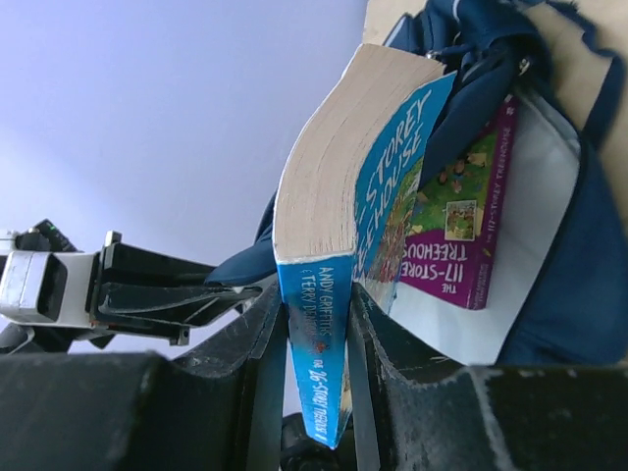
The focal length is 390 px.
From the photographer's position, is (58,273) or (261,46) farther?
(261,46)

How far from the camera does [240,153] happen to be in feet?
2.36

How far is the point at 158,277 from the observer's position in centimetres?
31.0

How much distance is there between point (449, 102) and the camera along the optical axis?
0.28 meters

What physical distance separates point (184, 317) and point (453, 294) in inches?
9.74

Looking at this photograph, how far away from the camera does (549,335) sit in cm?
26.6

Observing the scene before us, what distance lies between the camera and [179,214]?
0.69 meters

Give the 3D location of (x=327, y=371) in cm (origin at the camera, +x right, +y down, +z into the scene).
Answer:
(0.2, 5.3, 15.7)

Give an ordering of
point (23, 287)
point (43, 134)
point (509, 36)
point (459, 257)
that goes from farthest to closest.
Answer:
point (43, 134)
point (459, 257)
point (509, 36)
point (23, 287)

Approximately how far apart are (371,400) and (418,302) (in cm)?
39.7

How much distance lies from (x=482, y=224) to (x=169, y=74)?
574mm

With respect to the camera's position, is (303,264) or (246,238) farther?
(246,238)

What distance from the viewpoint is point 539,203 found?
12.58 inches

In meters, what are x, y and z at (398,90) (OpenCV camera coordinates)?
(0.029, -0.056, 0.144)

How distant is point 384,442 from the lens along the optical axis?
0.217 ft

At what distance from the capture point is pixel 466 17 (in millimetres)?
328

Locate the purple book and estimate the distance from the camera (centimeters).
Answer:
(461,216), 37.2 centimeters

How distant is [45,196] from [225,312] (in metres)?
0.47
